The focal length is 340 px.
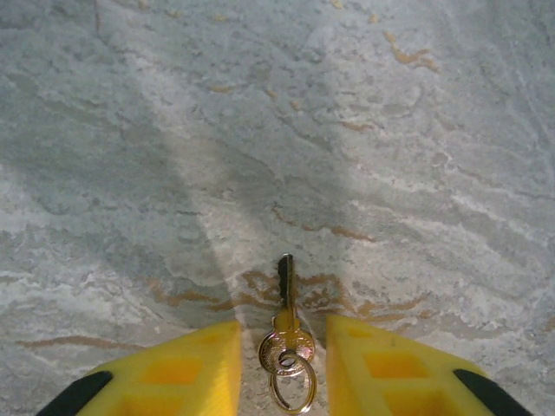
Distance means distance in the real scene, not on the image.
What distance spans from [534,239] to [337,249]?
0.175 feet

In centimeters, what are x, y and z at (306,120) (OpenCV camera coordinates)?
(0.7, -2.2, 8.6)

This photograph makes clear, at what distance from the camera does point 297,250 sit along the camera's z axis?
0.090 meters

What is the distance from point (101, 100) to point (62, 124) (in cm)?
1.2

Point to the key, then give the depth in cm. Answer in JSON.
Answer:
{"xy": [287, 321], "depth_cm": 9.0}

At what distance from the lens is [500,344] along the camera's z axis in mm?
94

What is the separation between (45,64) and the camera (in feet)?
0.273

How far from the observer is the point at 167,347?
75 millimetres

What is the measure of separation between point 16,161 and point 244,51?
65 millimetres

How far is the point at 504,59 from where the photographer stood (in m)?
0.084

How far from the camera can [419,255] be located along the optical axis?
0.297ft

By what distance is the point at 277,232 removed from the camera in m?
0.090

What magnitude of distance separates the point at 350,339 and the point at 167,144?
0.065 m

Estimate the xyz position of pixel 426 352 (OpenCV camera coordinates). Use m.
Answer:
(0.031, 0.030, 0.070)

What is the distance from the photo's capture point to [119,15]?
8.2 centimetres
